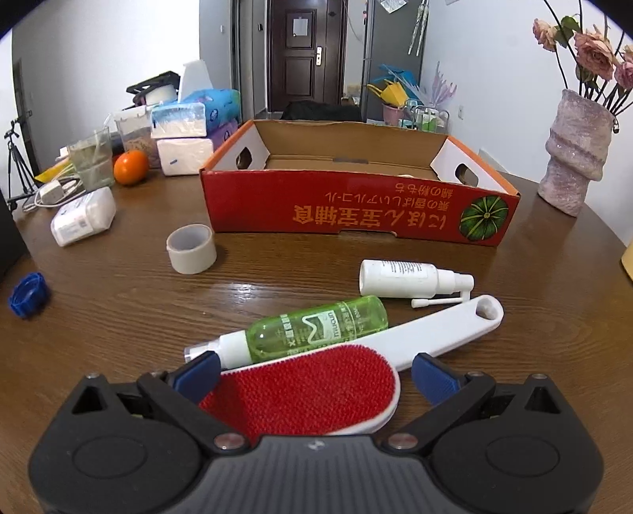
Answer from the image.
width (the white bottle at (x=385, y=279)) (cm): 3.4
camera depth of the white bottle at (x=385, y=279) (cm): 21.3
